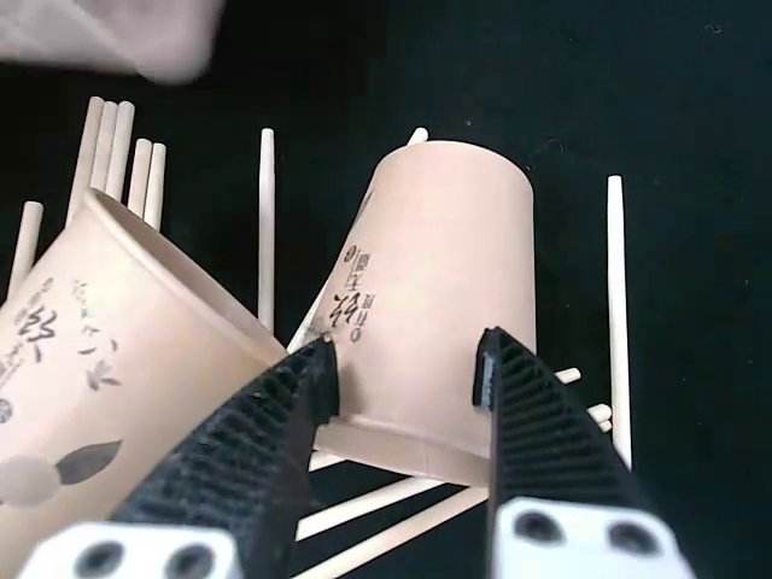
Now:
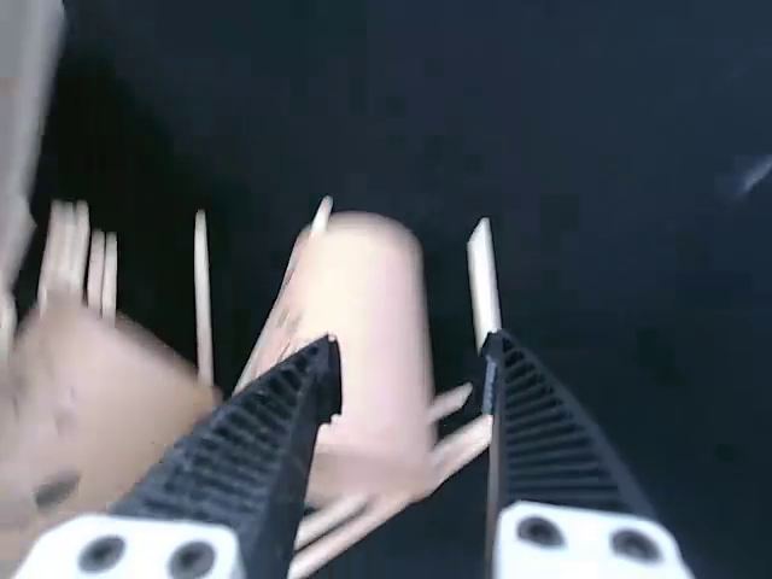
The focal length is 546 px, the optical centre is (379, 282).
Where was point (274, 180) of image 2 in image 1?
[360, 92]
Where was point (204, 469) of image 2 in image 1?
on the gripper
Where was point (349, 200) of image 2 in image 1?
[451, 128]
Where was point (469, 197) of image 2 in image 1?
[603, 139]
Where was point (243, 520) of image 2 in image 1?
on the gripper
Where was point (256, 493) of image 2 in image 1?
on the gripper
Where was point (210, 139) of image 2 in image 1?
[285, 31]
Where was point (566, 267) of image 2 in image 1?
[713, 241]
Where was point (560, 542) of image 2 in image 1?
on the gripper
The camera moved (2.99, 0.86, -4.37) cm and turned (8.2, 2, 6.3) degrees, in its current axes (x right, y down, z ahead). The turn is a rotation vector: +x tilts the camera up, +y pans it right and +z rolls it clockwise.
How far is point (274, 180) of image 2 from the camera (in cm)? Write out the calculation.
Match in image 1: (360, 92)
Lens distortion: small
Without the rotation = (360, 92) rotated by (-8.2, -2, -6.3) degrees = (326, 180)
Disparity in x = 326 - 274 = 52 px
Pixels from centre = 326 - 379 = -53 px
Depth = (focal length × move right - pixels from centre × move ahead) / disparity = (546 × 2.99 - (-53) × (-4.37)) / 52 = (1632.54 - 231.61) / 52 = 1400.93 / 52 = 26.9 cm
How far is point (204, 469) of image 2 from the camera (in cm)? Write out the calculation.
Match in image 1: it moves with the camera, so can't triangulate
Estimated depth ≈ 9.2 cm
